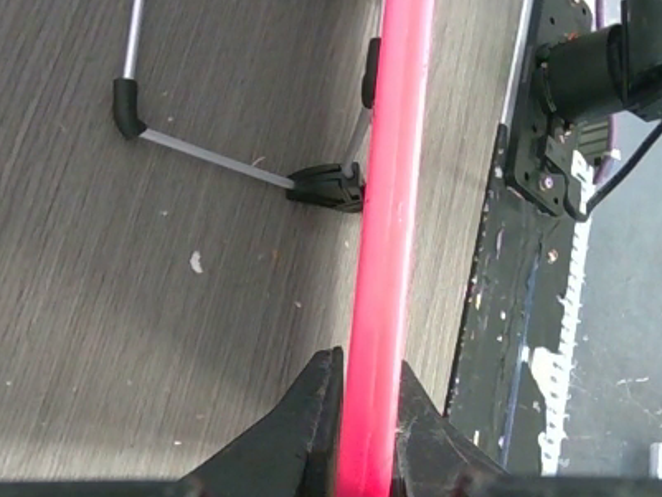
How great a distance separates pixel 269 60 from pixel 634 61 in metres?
0.247

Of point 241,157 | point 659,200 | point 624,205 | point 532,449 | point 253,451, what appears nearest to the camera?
point 253,451

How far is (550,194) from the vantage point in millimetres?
533

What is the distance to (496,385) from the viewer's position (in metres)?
0.475

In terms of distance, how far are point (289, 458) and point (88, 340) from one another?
23.1cm

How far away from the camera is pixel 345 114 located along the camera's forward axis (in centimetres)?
41.3

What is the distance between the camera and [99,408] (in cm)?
29.9

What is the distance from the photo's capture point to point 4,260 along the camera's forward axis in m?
0.282

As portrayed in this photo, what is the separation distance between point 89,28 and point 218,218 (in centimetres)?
10.0

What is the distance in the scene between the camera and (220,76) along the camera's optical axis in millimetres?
359

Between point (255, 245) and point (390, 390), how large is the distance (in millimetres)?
278

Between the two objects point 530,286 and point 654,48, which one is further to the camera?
point 530,286

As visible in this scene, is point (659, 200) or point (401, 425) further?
point (659, 200)

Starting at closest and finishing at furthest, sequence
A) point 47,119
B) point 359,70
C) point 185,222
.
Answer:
point 47,119 < point 185,222 < point 359,70

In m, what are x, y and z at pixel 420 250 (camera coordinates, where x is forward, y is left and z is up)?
(0.443, -0.056, -0.001)

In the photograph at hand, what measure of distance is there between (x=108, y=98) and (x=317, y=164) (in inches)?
4.70

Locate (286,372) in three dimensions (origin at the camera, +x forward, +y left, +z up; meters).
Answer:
(0.363, 0.022, -0.063)

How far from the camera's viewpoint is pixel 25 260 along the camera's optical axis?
0.941ft

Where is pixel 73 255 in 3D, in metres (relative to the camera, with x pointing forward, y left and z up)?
(0.300, 0.106, -0.003)

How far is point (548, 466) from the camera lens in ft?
1.652

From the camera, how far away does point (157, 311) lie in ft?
1.054

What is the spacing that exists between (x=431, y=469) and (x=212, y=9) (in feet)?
1.048

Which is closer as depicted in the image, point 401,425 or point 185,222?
point 401,425
